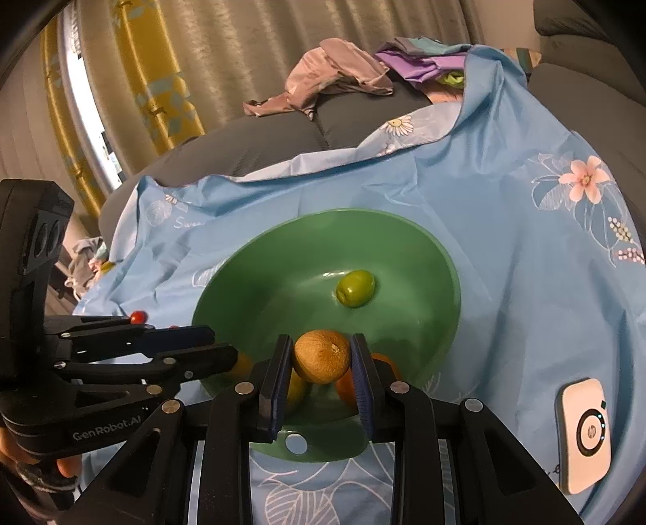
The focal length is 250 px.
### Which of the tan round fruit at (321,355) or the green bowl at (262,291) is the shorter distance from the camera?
The tan round fruit is closer.

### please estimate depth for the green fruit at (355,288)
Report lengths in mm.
That's 230 millimeters.

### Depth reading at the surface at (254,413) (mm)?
It's about 71 millimeters away.

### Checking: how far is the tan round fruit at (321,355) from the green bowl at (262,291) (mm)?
About 168 millimeters, straight-line.

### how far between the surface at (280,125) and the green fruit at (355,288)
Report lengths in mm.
It's about 470 millimeters.

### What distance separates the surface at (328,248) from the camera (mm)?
The depth is 261 millimeters.

